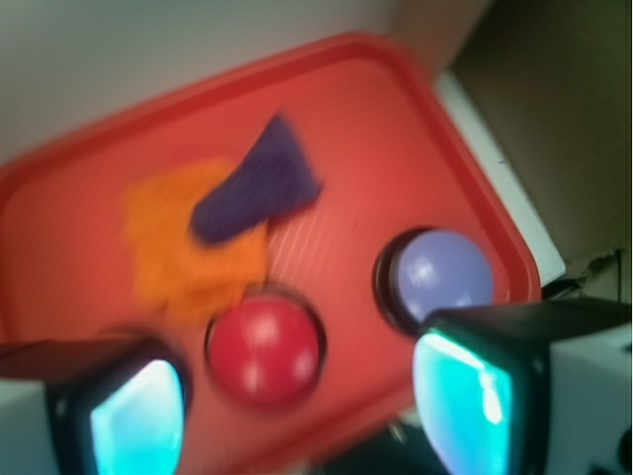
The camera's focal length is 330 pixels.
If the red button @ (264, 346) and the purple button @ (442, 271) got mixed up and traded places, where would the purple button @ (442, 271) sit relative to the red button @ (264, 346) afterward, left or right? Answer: left
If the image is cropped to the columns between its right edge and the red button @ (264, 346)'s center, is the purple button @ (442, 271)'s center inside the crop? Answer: yes
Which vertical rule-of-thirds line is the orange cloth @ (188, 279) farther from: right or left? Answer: right
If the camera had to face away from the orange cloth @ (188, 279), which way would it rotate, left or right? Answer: right
